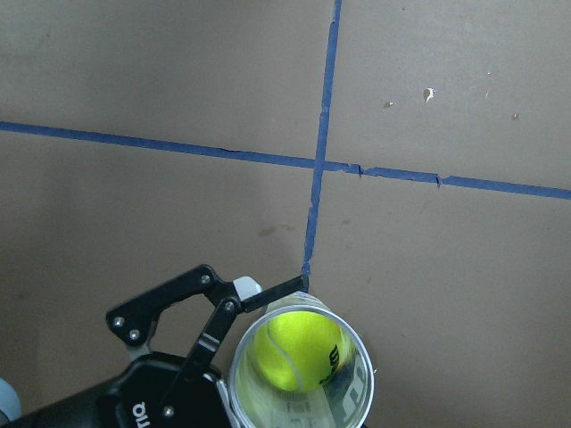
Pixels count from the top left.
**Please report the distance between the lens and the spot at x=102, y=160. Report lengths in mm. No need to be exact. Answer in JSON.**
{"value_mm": 445}

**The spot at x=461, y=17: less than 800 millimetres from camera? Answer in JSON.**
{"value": true}

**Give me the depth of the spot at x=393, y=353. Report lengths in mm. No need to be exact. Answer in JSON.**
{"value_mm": 415}

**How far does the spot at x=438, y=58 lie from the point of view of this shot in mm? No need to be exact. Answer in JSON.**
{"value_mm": 445}

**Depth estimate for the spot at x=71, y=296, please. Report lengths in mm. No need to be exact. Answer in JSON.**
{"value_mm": 430}

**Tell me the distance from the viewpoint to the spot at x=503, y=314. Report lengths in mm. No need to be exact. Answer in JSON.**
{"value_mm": 415}

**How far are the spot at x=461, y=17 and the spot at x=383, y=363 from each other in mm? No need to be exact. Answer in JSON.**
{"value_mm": 378}

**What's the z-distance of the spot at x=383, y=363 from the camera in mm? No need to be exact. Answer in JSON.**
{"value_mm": 414}

